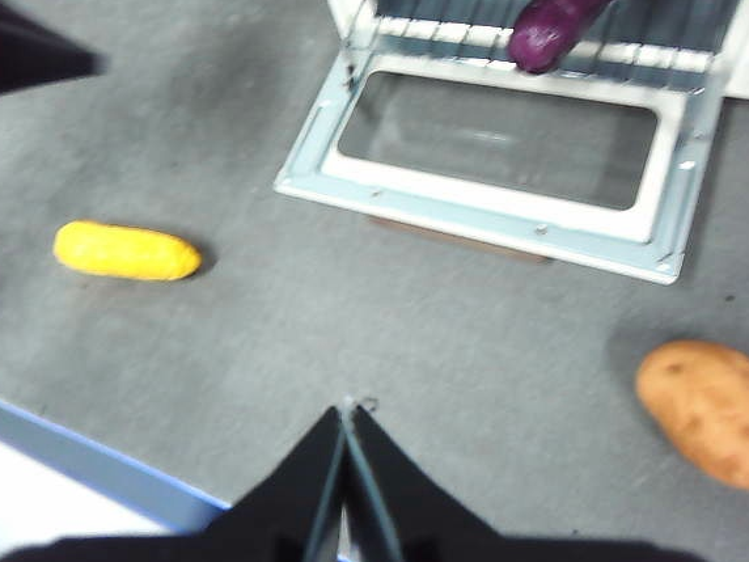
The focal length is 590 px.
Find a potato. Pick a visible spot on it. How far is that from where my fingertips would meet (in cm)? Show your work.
Where the fingertips would meet: at (347, 419), depth ≈ 13.4 cm
Potato: at (703, 410), depth ≈ 32.8 cm
Forward = object depth - fingertip depth = 32.8 - 13.4 = 19.4 cm
Right of the fingertips ≈ 19.7 cm
Down from the fingertips ≈ 3.2 cm
Total distance = sqrt(forward^2 + right^2 + down^2) = sqrt(19.4^2 + 19.7^2 + 3.2^2) = 27.8 cm
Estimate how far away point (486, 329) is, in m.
0.430
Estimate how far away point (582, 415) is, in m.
0.394
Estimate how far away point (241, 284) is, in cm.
49.3
